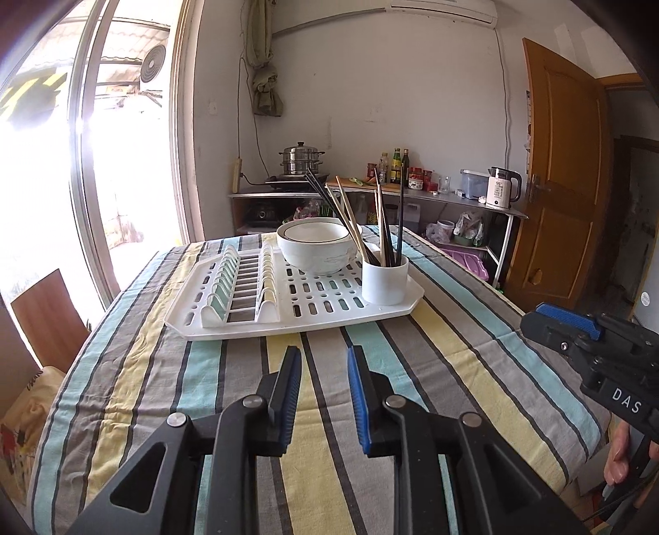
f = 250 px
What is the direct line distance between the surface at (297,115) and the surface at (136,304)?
The direct distance between the surface at (297,115) and the surface at (136,304) works out to 178.8 centimetres.
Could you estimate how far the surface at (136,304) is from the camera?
The z-distance from the camera to the surface at (136,304) is 37.1 centimetres.
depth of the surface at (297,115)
Along the camera's viewing axis, the surface at (297,115) is 156.9 centimetres out.
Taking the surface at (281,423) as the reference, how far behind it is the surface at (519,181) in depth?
The distance from the camera to the surface at (519,181) exceeds that to the surface at (281,423) by 92.8 centimetres.
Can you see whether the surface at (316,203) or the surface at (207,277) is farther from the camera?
Given the surface at (316,203) and the surface at (207,277), the farther one from the lens is the surface at (316,203).
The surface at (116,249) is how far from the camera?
The surface at (116,249) lies at roughly 248.0 centimetres from the camera.
